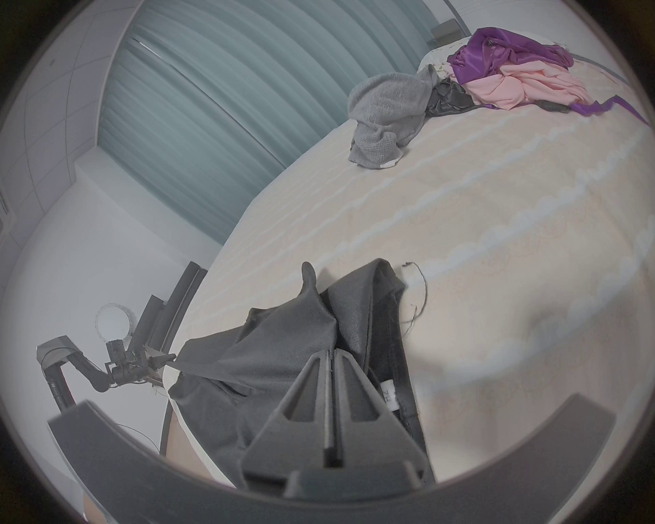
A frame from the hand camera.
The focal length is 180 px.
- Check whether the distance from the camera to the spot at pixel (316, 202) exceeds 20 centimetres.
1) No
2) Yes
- 2
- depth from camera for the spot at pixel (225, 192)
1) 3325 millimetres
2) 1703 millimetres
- 2
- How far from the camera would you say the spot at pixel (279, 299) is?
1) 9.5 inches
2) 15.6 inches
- 1
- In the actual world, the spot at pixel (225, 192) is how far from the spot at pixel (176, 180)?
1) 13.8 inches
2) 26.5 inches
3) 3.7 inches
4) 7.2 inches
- 2
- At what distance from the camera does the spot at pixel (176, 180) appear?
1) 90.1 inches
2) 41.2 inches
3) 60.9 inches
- 3
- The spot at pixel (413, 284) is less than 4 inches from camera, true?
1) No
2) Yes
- 1
